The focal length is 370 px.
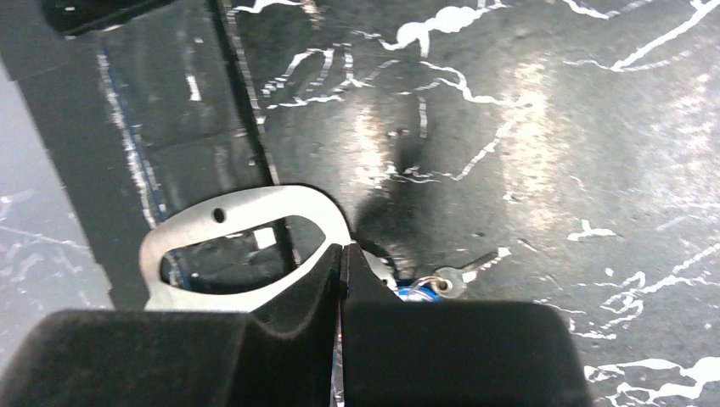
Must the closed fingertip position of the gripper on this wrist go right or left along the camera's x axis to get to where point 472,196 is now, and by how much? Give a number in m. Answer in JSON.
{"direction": "right", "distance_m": 0.055}

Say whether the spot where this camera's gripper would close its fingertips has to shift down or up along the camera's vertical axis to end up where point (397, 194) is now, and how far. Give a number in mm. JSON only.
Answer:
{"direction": "up", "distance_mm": 23}

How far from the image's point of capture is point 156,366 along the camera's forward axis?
31 millimetres

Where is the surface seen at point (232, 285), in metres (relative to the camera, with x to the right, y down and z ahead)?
(-0.071, 0.043, 0.202)

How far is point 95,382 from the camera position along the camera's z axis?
30 mm

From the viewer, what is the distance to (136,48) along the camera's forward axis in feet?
0.569

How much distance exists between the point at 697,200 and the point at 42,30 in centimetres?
29.8

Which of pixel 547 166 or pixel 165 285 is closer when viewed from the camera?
pixel 547 166

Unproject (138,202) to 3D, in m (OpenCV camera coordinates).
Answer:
(-0.119, -0.003, 0.196)

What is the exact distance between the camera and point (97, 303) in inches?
8.89

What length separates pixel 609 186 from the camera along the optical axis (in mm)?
143

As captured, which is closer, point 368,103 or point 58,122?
point 368,103

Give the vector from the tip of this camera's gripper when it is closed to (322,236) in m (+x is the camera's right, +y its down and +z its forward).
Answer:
(-0.011, -0.004, 0.027)

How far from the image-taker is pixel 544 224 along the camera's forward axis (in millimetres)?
153

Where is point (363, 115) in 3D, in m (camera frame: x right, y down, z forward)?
(0.001, -0.039, 0.157)

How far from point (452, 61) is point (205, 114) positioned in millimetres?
115

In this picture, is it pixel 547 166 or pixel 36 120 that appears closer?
pixel 547 166

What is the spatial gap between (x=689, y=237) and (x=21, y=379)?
19.2 cm

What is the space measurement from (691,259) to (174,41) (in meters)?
0.239

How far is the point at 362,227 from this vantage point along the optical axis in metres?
0.172

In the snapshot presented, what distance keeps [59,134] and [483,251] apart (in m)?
0.226

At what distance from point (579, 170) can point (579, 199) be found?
0.039 feet

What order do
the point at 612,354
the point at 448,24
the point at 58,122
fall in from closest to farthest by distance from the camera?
the point at 448,24 < the point at 612,354 < the point at 58,122

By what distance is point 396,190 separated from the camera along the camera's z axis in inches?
6.41

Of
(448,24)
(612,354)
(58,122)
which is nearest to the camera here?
(448,24)

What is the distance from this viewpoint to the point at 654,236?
0.145 metres

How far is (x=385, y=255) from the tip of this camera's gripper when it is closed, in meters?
0.031
